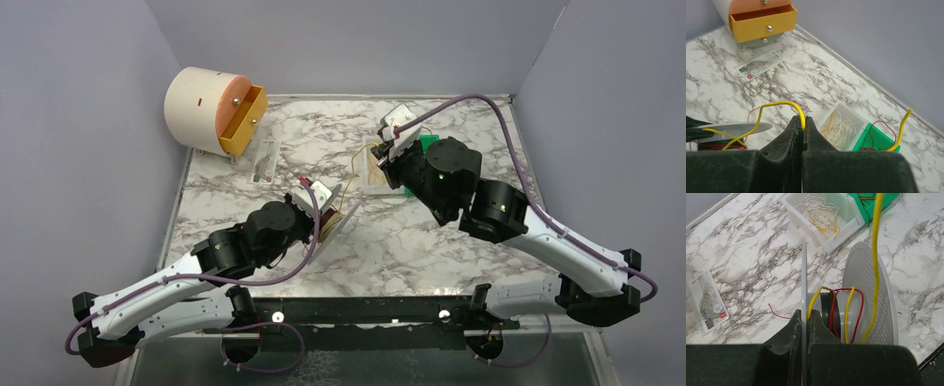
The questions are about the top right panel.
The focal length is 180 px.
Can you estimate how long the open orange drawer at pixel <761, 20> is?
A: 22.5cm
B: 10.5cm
A: 22.5cm
